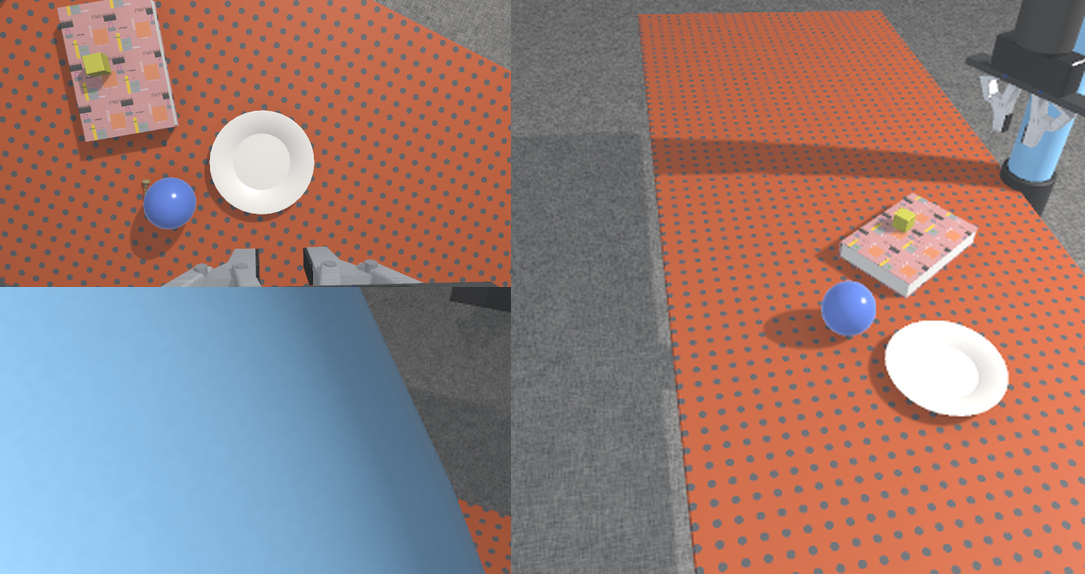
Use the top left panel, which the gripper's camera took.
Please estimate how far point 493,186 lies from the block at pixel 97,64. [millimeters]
around 569 millimeters
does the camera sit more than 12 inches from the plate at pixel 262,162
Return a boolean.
true
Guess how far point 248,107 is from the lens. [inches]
around 17.7 inches
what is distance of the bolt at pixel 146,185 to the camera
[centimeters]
around 44.6 centimeters
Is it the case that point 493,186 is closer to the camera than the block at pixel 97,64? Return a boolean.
false
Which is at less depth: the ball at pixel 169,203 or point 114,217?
the ball at pixel 169,203
